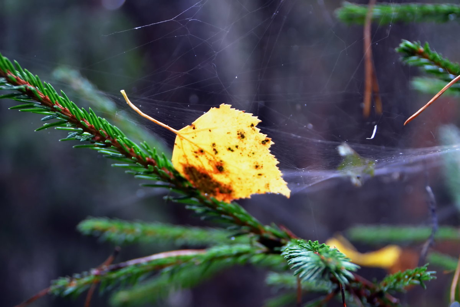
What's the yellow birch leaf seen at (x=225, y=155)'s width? about 2.4 centimetres
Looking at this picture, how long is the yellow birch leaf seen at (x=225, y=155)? about 5.1 centimetres
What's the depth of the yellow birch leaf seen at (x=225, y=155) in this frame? about 9.2 centimetres
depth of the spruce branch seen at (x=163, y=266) about 11.7 centimetres
